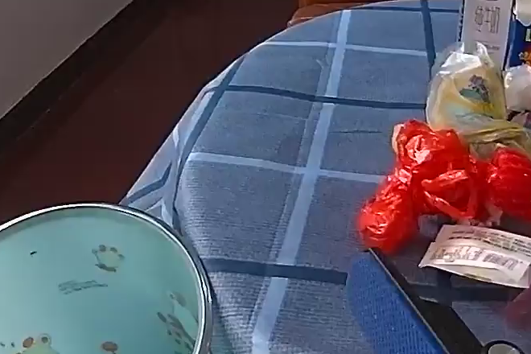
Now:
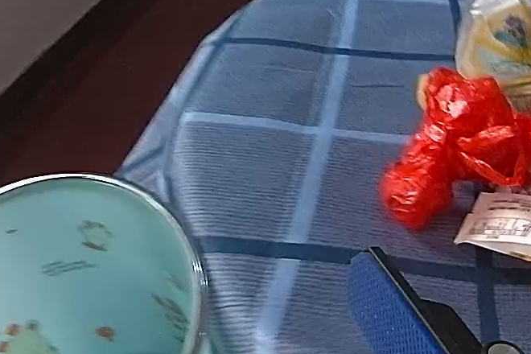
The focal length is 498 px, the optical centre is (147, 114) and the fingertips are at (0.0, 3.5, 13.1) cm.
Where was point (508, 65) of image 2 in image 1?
[471, 117]
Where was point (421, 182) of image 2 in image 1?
[390, 216]
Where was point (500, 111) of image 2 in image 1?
[459, 158]
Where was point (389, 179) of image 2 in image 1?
[365, 213]
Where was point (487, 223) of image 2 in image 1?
[445, 249]
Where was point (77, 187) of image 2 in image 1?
[94, 215]
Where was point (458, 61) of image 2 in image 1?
[428, 113]
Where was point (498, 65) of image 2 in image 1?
[463, 117]
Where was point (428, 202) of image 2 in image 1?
[396, 232]
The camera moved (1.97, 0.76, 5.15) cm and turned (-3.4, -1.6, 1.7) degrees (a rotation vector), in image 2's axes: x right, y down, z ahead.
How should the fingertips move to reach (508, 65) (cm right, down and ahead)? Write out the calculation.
Match in image 1: (471, 117)
Lens distortion: too large to triangulate
Depth ≈ 24.8 cm
Right of the camera ≈ 22.4 cm
Down from the camera ≈ -3.0 cm
From the fingertips = (right, down, depth) − fingertips = (22.4, -3.0, 24.8) − (0.0, 3.5, 13.1) = (22.4, -6.5, 11.7) cm
Between the fingers? no
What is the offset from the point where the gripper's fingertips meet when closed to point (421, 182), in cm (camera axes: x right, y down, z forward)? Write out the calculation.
Match in image 1: (390, 216)
Lens distortion: too large to triangulate
Depth ≈ 21.2 cm
Right of the camera ≈ 13.2 cm
Down from the camera ≈ 3.3 cm
From the fingertips = (right, down, depth) − fingertips = (13.2, 3.3, 21.2) − (0.0, 3.5, 13.1) = (13.2, -0.2, 8.1) cm
Between the fingers? no
